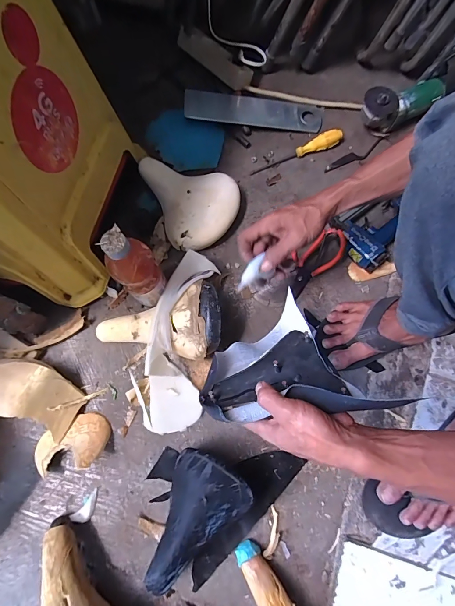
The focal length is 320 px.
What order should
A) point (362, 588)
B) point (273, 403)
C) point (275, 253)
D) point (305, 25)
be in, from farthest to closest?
point (305, 25), point (362, 588), point (275, 253), point (273, 403)

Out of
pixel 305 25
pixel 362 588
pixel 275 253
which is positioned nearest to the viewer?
pixel 275 253

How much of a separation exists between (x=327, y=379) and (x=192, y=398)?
249 mm

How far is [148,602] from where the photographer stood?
49.0cm

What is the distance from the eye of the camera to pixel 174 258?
2.150 ft

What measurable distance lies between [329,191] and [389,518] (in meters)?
0.51

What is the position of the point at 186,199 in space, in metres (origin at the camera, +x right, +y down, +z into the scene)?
(-0.078, -0.197, 0.615)

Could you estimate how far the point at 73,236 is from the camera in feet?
1.62

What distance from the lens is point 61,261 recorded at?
20.40 inches

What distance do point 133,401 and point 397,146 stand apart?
0.56 m

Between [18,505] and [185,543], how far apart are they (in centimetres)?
29.0

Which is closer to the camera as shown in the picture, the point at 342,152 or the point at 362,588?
the point at 362,588

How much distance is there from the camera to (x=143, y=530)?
0.52 m

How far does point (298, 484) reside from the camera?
54.3 centimetres

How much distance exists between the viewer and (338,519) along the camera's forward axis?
531 millimetres

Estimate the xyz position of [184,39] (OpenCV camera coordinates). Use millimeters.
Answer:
(-99, -609, 741)

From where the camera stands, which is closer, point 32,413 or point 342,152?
point 32,413

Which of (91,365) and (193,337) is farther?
(91,365)

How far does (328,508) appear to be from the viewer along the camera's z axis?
535 millimetres

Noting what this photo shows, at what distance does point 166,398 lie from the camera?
55.9 centimetres

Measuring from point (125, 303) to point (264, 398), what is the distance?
37.6 cm

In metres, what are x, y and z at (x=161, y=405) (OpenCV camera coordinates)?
(-0.114, 0.178, 0.557)

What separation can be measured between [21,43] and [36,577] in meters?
0.73
